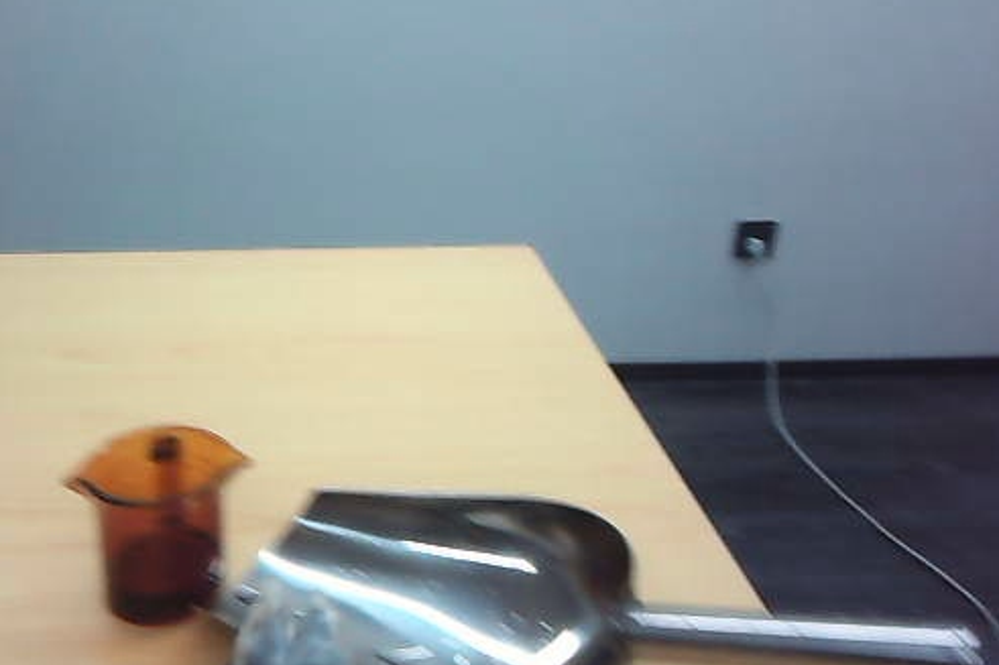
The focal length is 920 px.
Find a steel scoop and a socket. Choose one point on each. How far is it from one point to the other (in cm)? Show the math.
Steel scoop: pixel (487, 611), depth ≈ 35.3 cm
Socket: pixel (753, 234), depth ≈ 205.0 cm
Difference across the image ≈ 80.2 cm
Depth difference = 205.0 - 35.3 = 169.7 cm
Distance = √(difference across the image² + depth difference²) = √(80.2² + 169.7²) = 187.7 cm
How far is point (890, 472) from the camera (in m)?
1.860
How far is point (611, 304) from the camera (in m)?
2.093
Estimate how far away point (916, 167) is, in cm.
204.1
